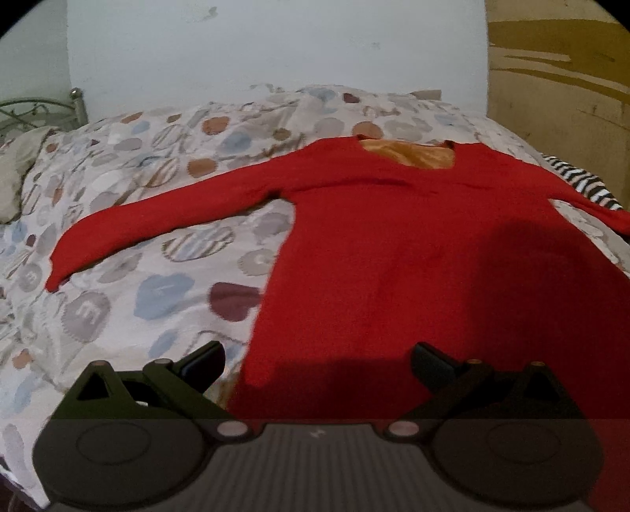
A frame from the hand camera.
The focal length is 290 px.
<question>What's the camera depth reading for the white wall seen at (275, 43)?</question>
<answer>approx. 41.3 inches</answer>
<question>I'd like the distance from the camera to the spot at (79, 297).</question>
<answer>approx. 9.1 inches</answer>
<question>Say the depth of the spot at (449, 311).</question>
<answer>approx. 7.6 inches</answer>
<question>Say the depth of the spot at (238, 49).</question>
<answer>approx. 41.6 inches</answer>
<question>Tell me the distance from the viewpoint to the spot at (289, 288).</question>
<answer>approx. 8.6 inches</answer>
<question>How far would I have to move to get from the spot at (449, 311) to the white wall seen at (275, 43) in a straight line?</question>
<answer>approx. 56.4 inches</answer>
<question>Is the spot at (302, 256) more distant from the camera than 7 inches?</question>
<answer>yes</answer>
<question>I need to know which of the spot at (464, 149) and the spot at (162, 399) is farther from the camera.</question>
<answer>the spot at (464, 149)</answer>
